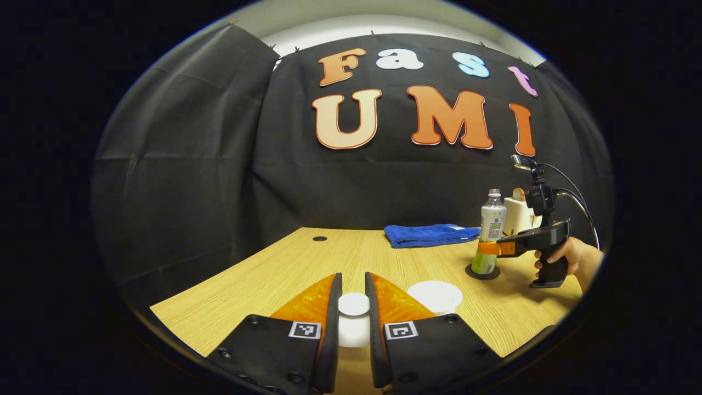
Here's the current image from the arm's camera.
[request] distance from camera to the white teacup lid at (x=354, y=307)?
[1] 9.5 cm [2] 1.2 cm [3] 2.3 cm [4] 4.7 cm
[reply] 1
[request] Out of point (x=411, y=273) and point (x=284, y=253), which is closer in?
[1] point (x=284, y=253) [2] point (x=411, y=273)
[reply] 2
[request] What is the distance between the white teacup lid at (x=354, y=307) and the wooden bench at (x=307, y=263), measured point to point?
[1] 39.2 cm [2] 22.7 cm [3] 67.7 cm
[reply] 1
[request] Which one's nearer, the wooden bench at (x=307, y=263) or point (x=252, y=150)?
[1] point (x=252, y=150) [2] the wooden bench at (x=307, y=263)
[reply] 2
